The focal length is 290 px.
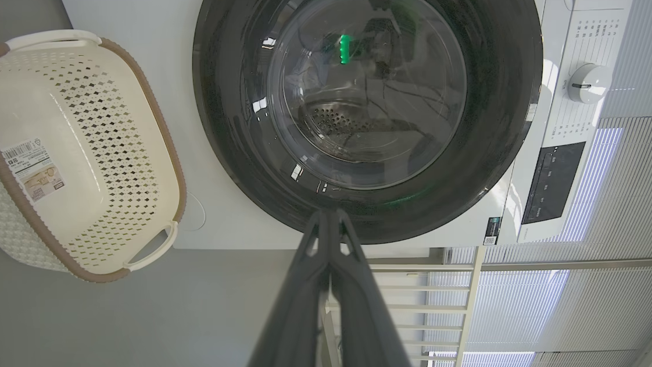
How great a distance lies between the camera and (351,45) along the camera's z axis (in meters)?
0.38

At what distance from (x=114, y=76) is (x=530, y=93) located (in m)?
0.55

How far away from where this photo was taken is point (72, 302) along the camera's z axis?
0.42 m

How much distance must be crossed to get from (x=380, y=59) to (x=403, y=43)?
3.6 centimetres

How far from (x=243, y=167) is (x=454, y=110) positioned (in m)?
0.32

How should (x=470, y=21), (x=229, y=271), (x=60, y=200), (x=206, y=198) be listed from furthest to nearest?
(x=229, y=271) > (x=206, y=198) > (x=60, y=200) > (x=470, y=21)

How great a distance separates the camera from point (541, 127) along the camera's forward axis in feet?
1.22

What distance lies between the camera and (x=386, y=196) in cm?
44.6

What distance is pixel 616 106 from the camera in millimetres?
1030

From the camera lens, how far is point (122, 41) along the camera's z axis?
40.0 cm

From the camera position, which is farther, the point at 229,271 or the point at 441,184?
the point at 229,271

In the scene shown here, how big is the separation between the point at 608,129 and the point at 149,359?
1679 mm

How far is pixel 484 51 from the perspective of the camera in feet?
1.08

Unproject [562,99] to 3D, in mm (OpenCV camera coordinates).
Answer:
(314, -110, 350)

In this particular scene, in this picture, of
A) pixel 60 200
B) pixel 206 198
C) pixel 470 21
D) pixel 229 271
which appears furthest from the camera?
pixel 229 271

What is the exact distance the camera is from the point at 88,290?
44.8 centimetres

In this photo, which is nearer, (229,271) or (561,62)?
(561,62)

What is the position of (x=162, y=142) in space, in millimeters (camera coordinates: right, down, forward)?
(-262, -65, 457)

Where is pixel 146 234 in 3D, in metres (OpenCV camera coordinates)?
(-0.265, 0.075, 0.429)

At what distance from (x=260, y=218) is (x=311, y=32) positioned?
0.33 meters

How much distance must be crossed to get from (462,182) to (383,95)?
6.70 inches

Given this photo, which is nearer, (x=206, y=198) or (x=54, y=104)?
(x=54, y=104)

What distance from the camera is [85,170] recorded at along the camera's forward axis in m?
0.44
